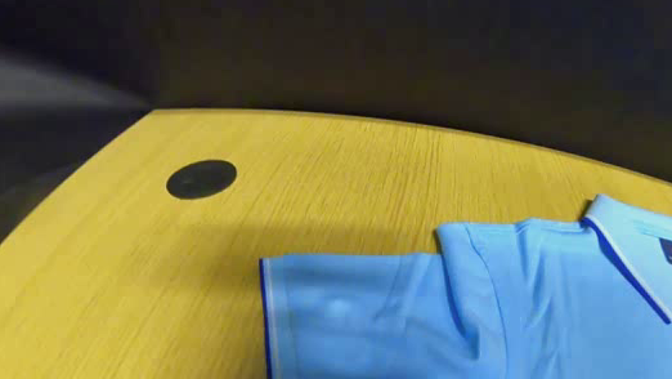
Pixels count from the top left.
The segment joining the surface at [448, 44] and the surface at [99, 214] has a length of 294mm.
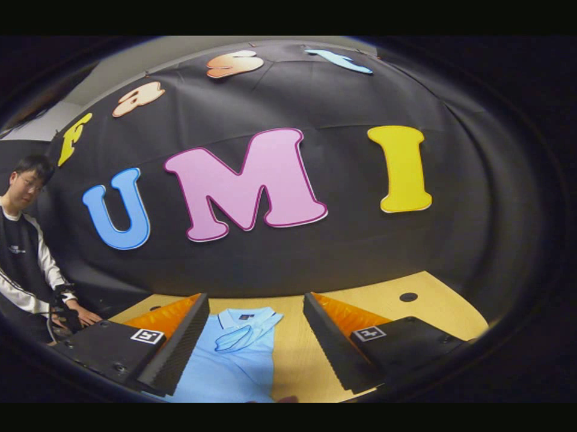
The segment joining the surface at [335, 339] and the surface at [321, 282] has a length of 489mm.
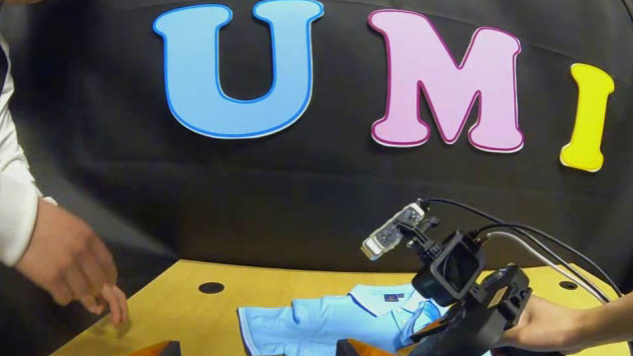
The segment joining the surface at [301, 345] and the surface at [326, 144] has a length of 389mm.
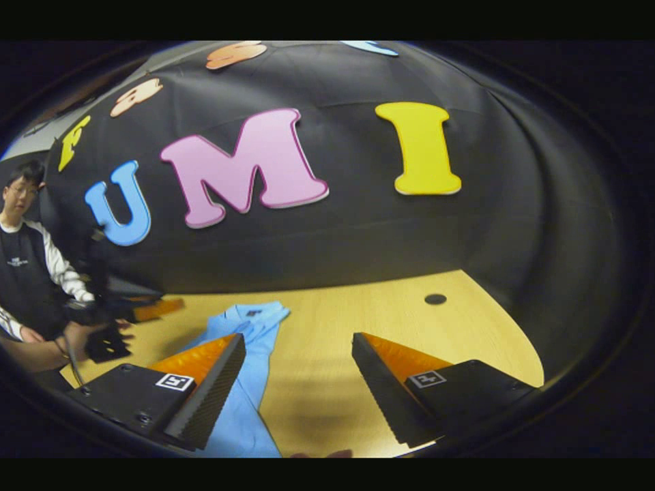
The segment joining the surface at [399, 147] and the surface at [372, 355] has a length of 433mm.
